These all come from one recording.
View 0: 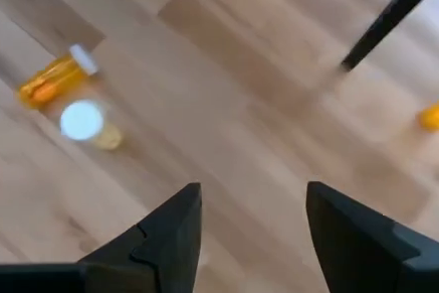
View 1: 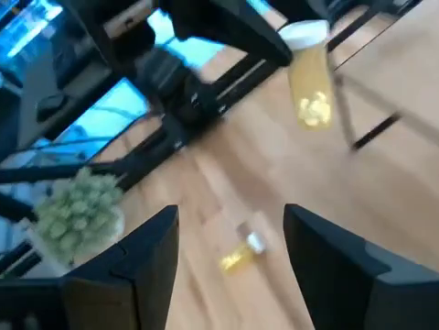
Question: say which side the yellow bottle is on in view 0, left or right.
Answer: left

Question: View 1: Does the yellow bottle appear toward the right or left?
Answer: right

